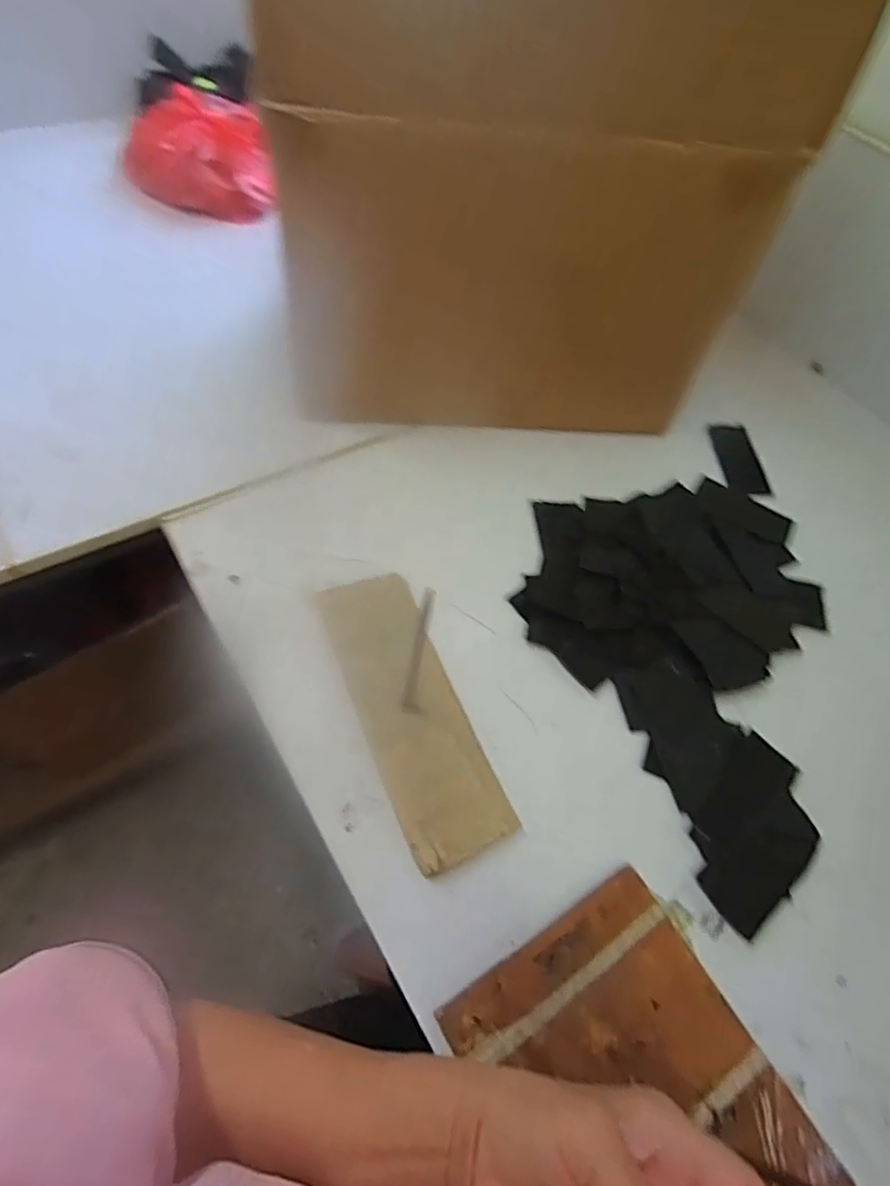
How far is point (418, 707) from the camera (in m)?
0.478
